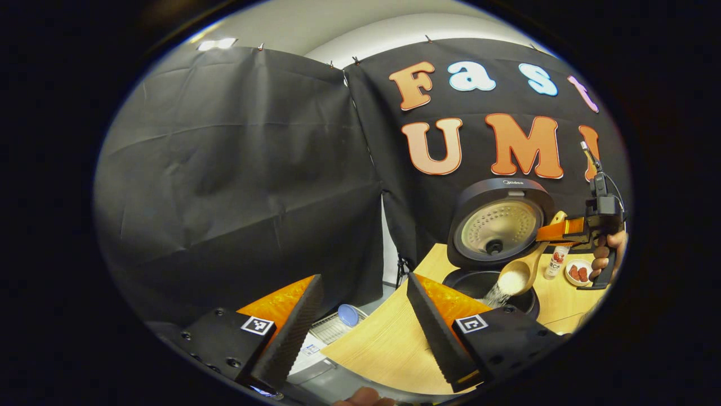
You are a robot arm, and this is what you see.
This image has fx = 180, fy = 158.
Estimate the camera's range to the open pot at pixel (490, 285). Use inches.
13.2 inches
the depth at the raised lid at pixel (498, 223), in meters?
0.279 meters
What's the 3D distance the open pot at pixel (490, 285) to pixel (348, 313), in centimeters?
112.7 centimeters
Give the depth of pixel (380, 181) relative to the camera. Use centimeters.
108.1 centimeters
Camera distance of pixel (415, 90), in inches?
29.2 inches
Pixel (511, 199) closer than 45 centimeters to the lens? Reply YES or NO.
YES
